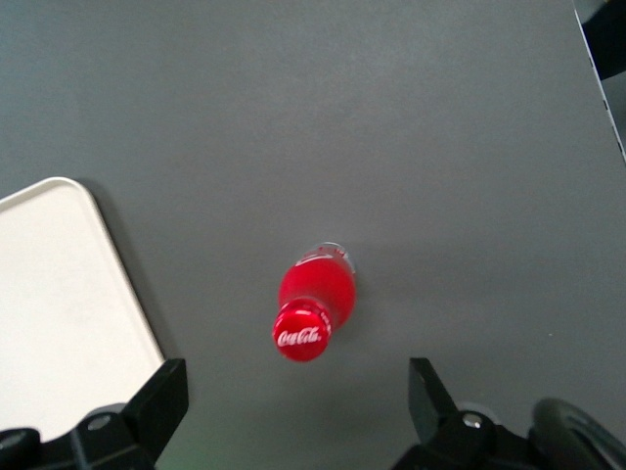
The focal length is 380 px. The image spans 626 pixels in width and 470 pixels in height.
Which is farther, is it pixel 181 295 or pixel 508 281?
pixel 181 295

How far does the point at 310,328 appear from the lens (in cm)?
17.7

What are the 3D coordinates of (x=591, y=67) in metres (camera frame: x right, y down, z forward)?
(0.243, -0.149, 0.331)

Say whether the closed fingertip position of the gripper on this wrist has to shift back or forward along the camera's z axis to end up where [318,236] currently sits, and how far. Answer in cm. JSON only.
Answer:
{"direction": "forward", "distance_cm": 20.1}

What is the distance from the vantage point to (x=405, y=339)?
0.356 metres

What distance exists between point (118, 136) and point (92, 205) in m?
0.071

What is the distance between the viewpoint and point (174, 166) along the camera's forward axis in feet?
1.187

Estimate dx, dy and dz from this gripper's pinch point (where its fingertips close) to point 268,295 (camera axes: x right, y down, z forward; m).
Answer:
(-0.037, 0.004, 0.208)

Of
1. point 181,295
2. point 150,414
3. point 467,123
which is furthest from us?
point 181,295

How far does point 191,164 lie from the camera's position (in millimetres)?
361

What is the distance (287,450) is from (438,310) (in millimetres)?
203

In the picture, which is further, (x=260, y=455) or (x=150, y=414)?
(x=260, y=455)

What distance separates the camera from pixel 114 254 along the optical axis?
0.366 metres

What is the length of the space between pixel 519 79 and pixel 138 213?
377 millimetres

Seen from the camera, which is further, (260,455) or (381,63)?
(260,455)

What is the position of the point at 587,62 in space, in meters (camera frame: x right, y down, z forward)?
(0.239, -0.154, 0.331)

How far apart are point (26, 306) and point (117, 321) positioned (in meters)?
0.098

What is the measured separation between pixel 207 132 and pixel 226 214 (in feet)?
0.263

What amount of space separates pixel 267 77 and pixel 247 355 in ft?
0.874

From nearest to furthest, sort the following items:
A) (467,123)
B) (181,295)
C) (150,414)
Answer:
1. (150,414)
2. (467,123)
3. (181,295)

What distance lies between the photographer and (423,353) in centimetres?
35.6

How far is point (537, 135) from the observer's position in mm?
337

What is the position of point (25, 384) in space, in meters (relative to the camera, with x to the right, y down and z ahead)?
(-0.301, 0.153, 0.385)

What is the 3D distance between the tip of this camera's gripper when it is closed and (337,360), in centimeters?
22.0

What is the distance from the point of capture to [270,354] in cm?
36.6

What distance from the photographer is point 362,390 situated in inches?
14.25

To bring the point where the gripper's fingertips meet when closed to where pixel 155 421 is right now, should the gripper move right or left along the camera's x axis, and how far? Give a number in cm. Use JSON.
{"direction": "left", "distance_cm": 4.0}
